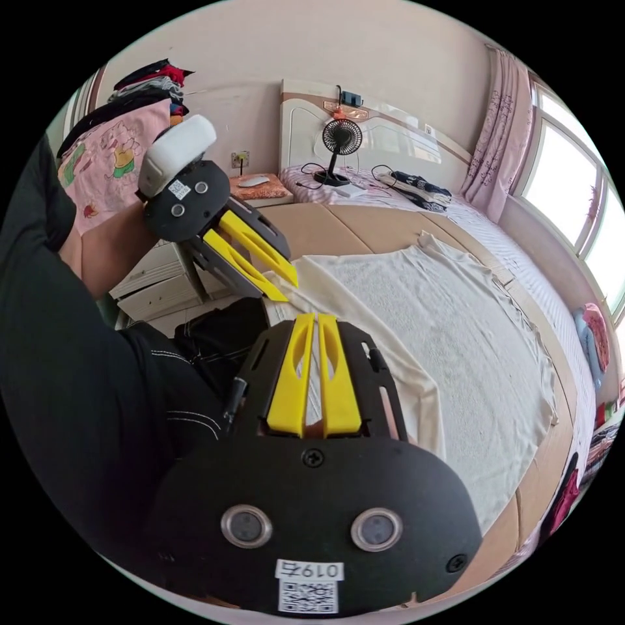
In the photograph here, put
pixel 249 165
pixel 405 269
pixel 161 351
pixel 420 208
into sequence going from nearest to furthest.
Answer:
pixel 161 351, pixel 405 269, pixel 420 208, pixel 249 165

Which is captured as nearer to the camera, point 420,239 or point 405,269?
point 405,269

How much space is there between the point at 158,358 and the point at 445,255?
67.7cm

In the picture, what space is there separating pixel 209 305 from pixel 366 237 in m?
1.005

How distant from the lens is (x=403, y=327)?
10.66 inches

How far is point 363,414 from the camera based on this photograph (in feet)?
0.201

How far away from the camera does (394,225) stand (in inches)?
20.60

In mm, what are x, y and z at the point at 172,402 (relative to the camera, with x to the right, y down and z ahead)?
(-170, 101, 167)

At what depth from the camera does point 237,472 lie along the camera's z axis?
39 mm

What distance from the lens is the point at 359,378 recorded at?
0.075 m

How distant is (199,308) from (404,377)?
3.820 feet

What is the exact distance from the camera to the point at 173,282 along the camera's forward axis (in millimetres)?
827

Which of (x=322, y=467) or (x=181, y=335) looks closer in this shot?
(x=322, y=467)

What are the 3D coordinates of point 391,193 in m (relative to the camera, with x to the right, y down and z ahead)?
(0.441, -0.705, 0.845)

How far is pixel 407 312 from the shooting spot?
29.0 centimetres

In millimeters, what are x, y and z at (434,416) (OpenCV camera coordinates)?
(161, 131, 192)

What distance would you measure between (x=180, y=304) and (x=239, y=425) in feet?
3.999

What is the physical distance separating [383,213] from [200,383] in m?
0.727

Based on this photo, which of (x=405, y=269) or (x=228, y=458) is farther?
(x=405, y=269)

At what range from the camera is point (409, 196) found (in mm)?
851

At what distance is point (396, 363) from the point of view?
235 millimetres

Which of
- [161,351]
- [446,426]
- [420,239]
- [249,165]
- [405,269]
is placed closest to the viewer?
[446,426]

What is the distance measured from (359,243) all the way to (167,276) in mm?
970
